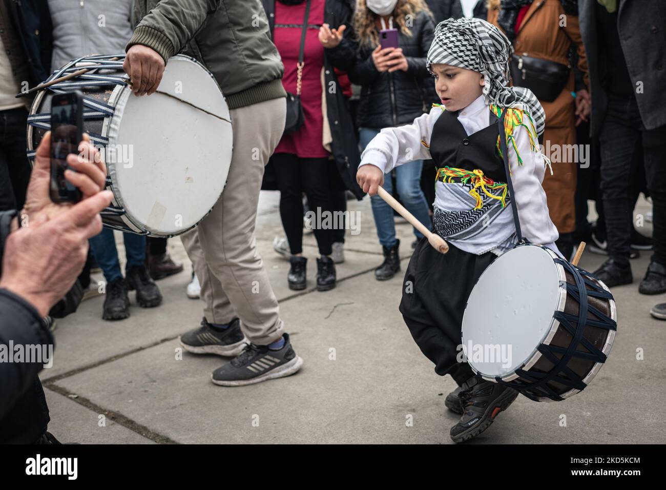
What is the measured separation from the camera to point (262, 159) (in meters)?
2.74

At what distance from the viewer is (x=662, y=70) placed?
11.0 ft

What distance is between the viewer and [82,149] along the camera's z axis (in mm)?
1257

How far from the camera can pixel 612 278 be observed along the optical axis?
3.80 meters

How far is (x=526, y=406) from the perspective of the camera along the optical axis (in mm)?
2492

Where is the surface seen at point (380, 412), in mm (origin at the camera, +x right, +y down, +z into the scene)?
(181, 633, 2496)

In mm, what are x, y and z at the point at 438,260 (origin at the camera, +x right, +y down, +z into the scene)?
(378, 54, 2367)

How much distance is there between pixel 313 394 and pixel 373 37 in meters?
2.52

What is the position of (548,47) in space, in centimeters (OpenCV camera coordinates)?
(126, -115, 387)

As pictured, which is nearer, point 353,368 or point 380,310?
point 353,368

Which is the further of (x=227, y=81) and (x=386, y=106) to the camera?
(x=386, y=106)

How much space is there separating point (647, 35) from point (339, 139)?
178 centimetres

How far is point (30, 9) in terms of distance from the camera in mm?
3426

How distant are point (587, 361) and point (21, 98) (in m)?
2.97

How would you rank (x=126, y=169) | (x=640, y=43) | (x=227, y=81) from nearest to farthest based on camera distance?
1. (x=126, y=169)
2. (x=227, y=81)
3. (x=640, y=43)

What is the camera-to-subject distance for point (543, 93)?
3.87 meters

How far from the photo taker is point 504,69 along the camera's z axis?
231 cm

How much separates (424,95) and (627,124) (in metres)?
1.25

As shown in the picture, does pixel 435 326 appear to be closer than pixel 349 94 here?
Yes

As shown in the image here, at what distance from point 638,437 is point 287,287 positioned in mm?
2424

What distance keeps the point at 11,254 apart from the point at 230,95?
1.56 metres

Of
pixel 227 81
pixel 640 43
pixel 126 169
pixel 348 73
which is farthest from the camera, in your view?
pixel 348 73

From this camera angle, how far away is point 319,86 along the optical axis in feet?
13.6
